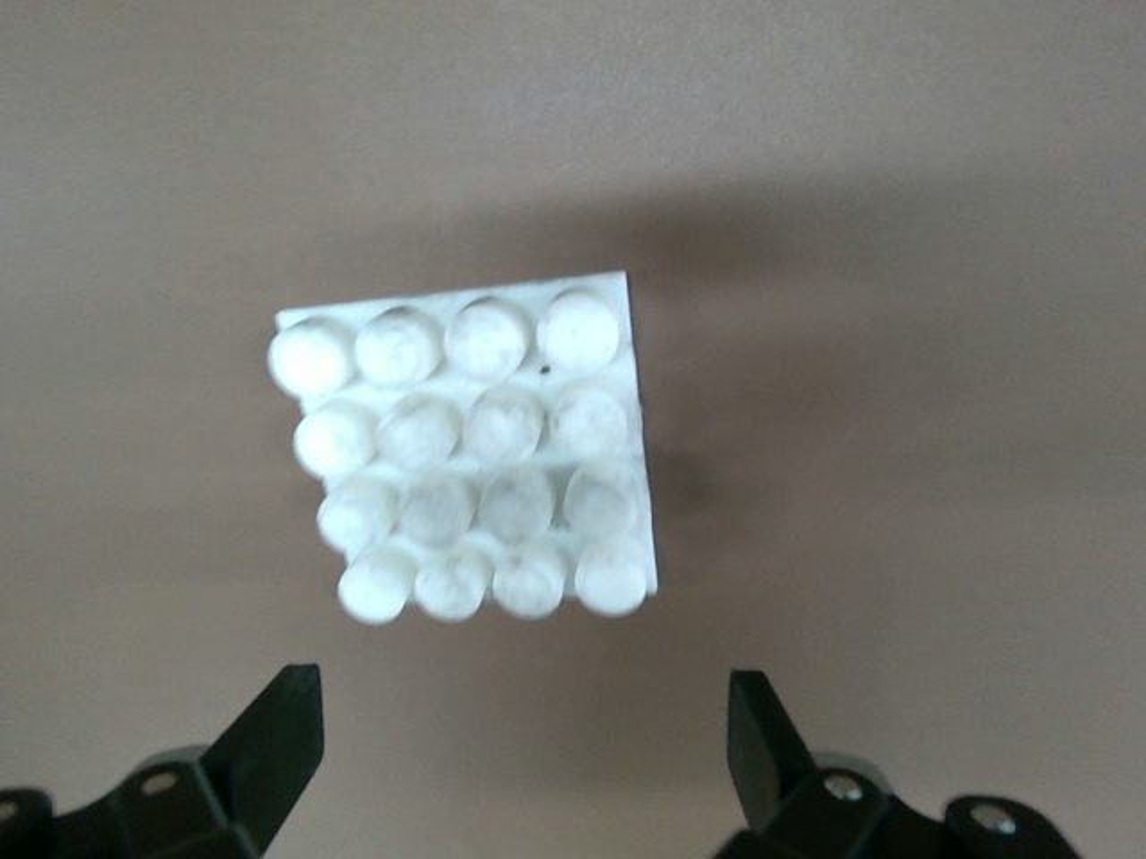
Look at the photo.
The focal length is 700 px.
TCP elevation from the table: 110 millimetres
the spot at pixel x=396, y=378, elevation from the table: 17 millimetres
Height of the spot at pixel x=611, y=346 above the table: 18 millimetres
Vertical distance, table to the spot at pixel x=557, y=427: 16 millimetres
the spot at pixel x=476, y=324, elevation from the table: 18 millimetres
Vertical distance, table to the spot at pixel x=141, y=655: 0 millimetres
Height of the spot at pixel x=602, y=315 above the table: 17 millimetres
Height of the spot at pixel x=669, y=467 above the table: 0 millimetres
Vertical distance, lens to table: 238 millimetres
